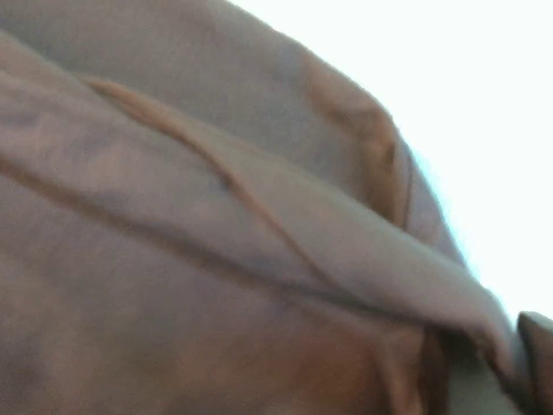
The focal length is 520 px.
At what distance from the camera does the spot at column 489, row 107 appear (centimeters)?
20.2 centimeters

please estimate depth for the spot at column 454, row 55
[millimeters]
203 millimeters

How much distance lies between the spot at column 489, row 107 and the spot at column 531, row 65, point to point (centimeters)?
2.8 centimeters

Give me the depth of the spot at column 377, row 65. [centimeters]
19.6 centimeters

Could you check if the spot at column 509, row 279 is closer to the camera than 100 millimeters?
no

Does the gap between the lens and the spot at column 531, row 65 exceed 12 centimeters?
yes

